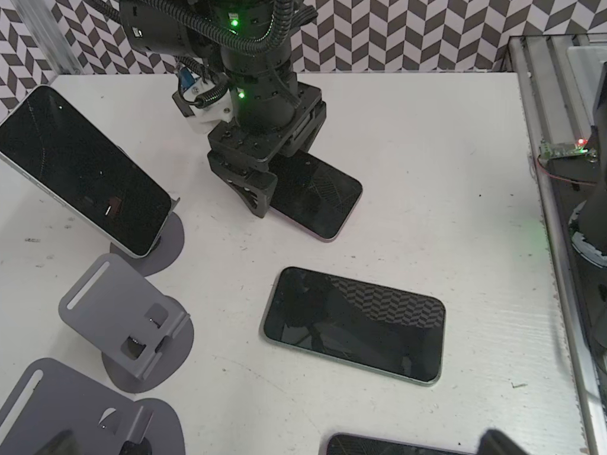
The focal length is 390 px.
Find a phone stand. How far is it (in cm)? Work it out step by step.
Pixel: (131, 320)
Edge pixels: (77, 280), (175, 370)
Span in pixels = √((175 - 77)² + (370 - 280)²) = 133 px
True span ≈ 11.4 cm
Distance = focal length × true span / span in pixels = 390 × 11.4 / 133 = 33.4 cm
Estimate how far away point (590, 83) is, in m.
0.460
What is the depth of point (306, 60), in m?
0.628
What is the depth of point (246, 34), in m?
0.278
